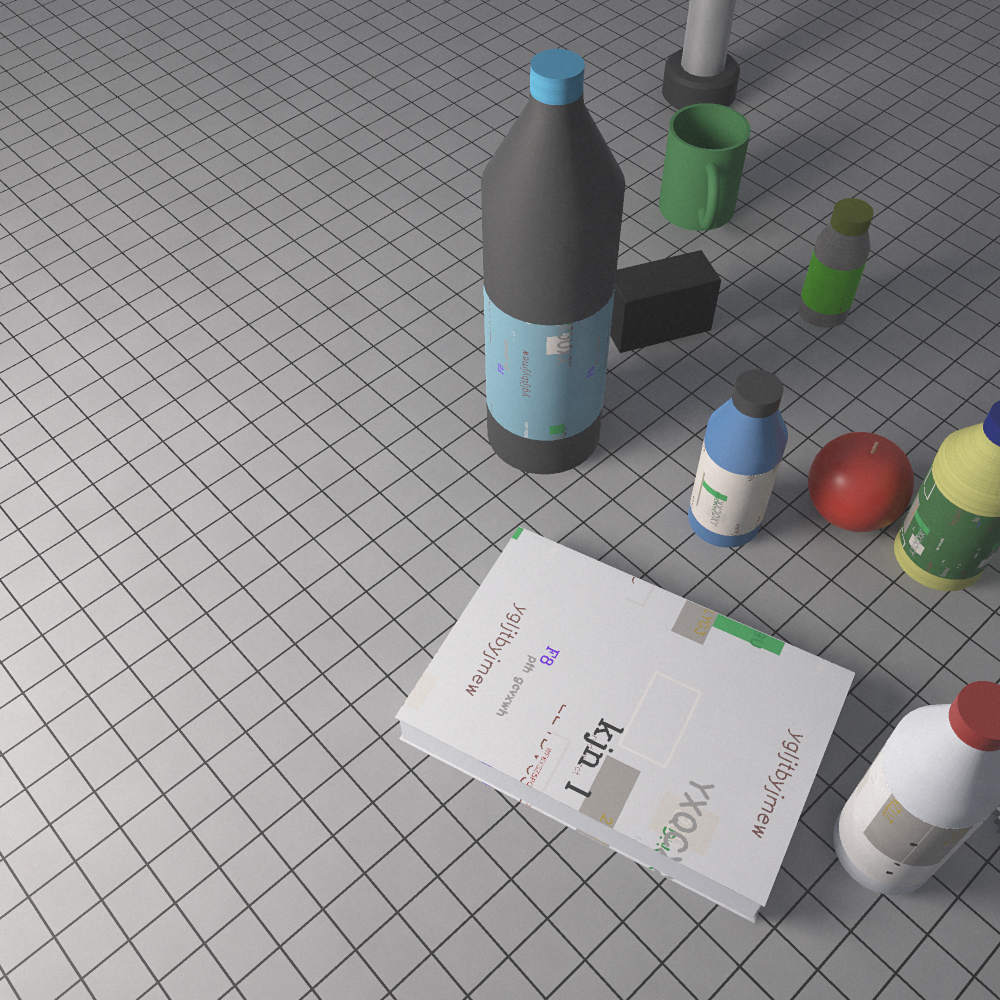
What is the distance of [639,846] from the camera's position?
0.63m

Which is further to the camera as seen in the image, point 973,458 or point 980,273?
point 980,273

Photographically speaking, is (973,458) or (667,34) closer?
(973,458)

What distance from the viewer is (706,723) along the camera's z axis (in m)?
0.67

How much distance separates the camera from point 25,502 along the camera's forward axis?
0.81 metres

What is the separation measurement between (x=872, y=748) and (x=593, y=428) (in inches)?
11.56

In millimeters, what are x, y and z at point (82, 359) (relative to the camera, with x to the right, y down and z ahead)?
(-344, -116, 901)

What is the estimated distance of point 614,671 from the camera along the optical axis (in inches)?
27.14

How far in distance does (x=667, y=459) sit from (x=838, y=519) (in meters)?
0.14

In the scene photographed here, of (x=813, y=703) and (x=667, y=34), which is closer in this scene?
(x=813, y=703)

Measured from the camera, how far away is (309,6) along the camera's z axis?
1227mm

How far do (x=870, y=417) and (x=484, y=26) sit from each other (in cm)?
64.8

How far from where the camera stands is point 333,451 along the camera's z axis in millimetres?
840

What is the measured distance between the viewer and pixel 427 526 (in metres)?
0.80

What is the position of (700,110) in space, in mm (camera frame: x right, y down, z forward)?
(178, -345, 968)

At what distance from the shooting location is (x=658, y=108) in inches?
43.54

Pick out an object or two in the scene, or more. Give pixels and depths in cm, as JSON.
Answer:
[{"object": "bottle", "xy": [923, 793], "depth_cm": 53.9}]

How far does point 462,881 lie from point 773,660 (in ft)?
0.78
